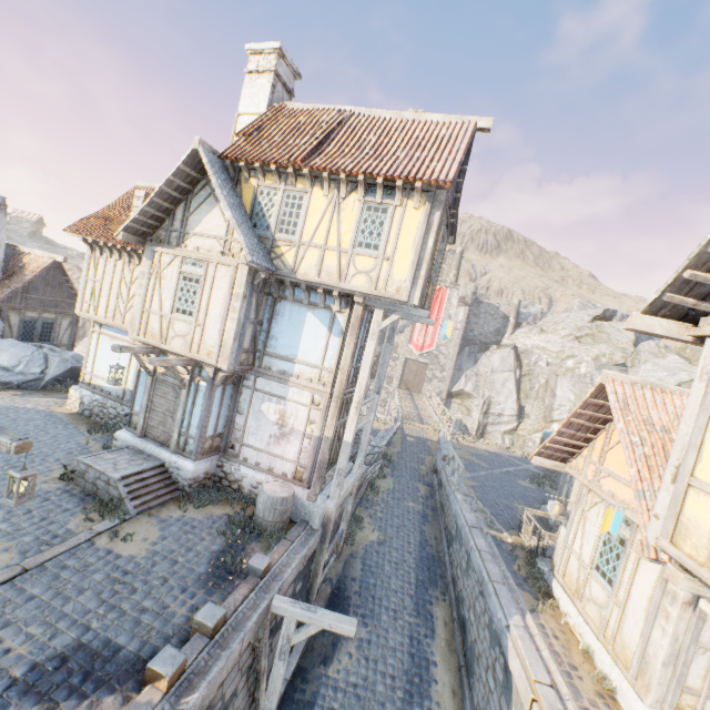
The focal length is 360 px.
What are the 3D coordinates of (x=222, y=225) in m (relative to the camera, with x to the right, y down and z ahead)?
(-3.92, -3.82, 10.49)

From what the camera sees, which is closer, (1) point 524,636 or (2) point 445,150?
(1) point 524,636

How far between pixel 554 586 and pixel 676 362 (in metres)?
32.8

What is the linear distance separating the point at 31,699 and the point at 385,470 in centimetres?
1613

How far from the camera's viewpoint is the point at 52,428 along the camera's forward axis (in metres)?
12.7

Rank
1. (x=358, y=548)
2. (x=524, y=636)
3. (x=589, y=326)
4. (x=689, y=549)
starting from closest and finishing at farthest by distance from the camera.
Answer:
(x=689, y=549) < (x=524, y=636) < (x=358, y=548) < (x=589, y=326)

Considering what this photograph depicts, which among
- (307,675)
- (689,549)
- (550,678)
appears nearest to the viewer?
(689,549)

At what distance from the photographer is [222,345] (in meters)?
10.2

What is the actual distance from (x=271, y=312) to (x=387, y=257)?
13.1 ft

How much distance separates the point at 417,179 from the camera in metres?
8.77

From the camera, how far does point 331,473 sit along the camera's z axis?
12023mm

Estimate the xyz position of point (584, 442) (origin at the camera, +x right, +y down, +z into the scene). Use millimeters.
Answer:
(6372, 2422, 9875)

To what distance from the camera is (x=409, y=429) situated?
84.4 ft

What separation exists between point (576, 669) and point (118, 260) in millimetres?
17936

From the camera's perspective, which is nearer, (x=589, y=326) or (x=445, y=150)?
(x=445, y=150)

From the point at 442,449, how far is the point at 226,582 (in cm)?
1454

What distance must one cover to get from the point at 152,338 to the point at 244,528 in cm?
635

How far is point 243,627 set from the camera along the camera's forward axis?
21.8 ft

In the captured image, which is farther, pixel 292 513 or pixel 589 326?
pixel 589 326

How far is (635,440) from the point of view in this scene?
7371 millimetres

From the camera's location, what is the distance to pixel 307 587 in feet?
33.9

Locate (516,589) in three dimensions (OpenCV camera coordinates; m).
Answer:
(4.42, 6.42, 9.71)

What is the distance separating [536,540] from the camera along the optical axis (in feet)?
41.8
